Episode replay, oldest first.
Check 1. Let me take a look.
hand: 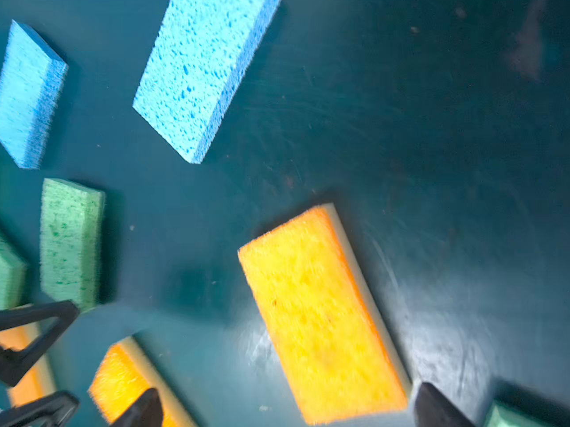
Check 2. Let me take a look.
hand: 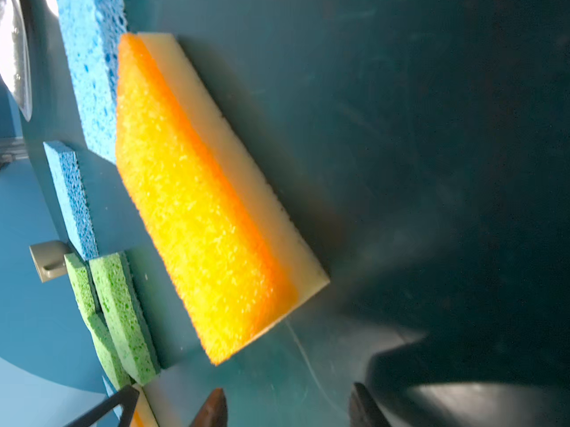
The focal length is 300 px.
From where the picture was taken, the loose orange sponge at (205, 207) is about 10 cm away.
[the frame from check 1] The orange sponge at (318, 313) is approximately 7 cm in width.
